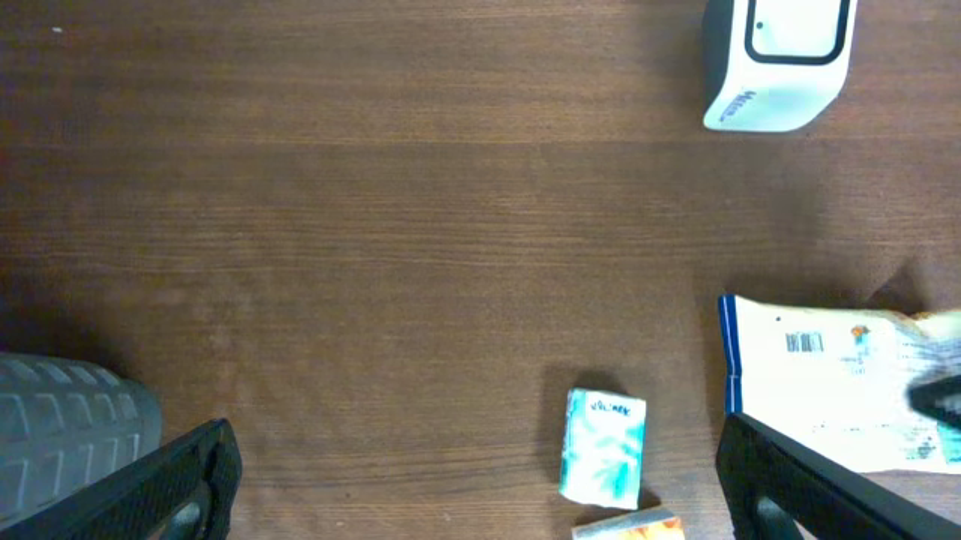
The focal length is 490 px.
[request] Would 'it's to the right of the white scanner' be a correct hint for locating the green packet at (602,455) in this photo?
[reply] No.
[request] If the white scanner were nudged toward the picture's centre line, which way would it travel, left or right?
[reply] Left.
